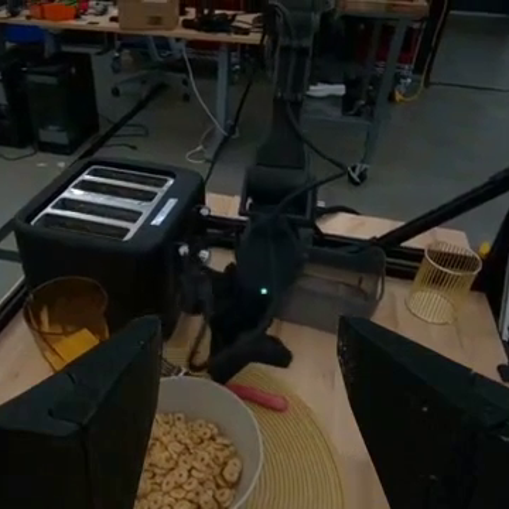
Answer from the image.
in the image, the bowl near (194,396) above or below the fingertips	below
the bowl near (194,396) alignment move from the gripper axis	1.4 inches left and 10.9 inches down
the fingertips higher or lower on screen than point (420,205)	lower
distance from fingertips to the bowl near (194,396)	17.6 inches
